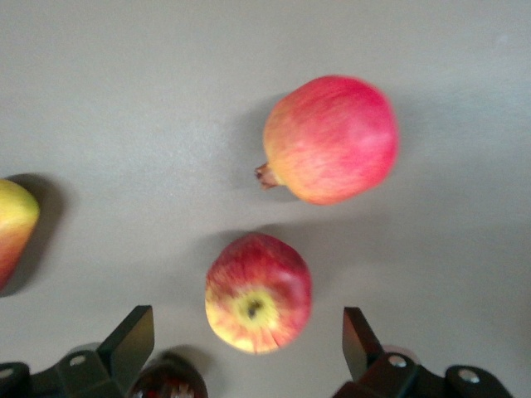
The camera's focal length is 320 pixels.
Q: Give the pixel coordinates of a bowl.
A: The camera can't see the bowl from here.
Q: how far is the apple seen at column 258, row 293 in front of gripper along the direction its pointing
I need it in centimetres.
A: Approximately 2.5cm.
